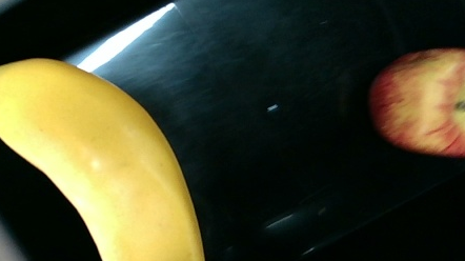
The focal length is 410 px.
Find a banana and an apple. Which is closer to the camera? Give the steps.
Banana: pixel (58, 114), depth ≈ 13.4 cm
Apple: pixel (441, 102), depth ≈ 22.5 cm
Comparison: 13.4 < 22.5
Closer: banana
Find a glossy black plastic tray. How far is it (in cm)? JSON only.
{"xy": [249, 14], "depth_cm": 27.6}
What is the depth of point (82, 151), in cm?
13.2
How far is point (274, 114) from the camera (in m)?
0.289
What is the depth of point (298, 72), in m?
0.284
